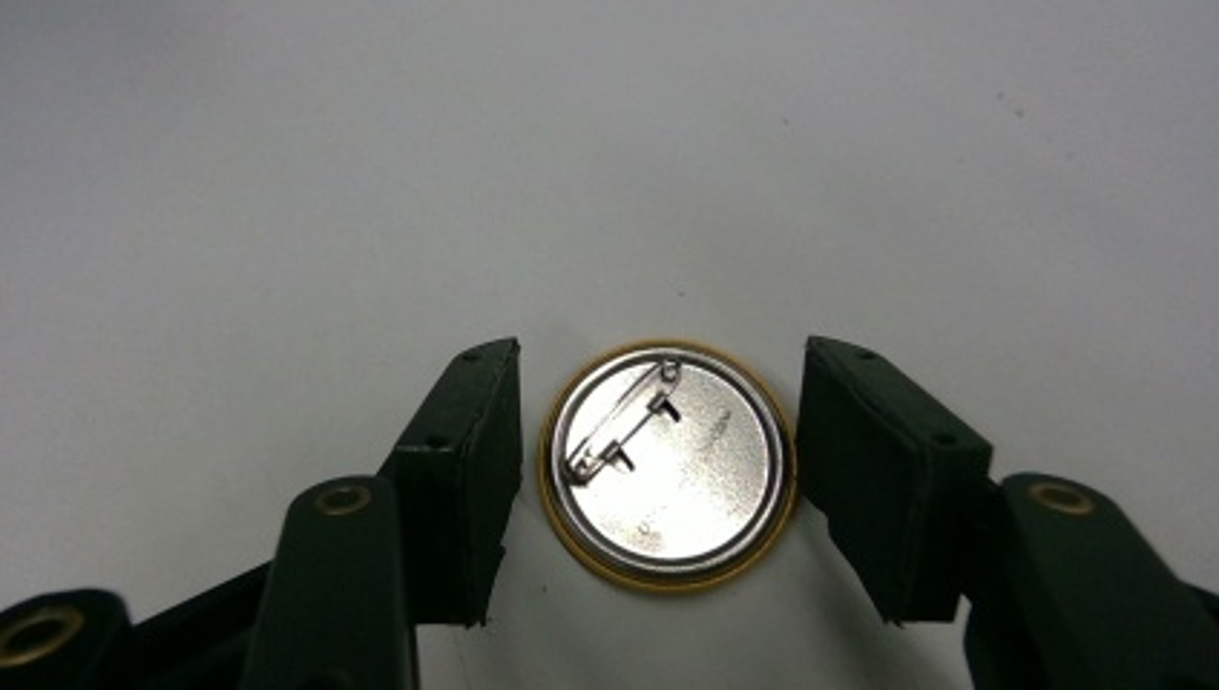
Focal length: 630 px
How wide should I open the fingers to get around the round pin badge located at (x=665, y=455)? 4.3 centimetres.
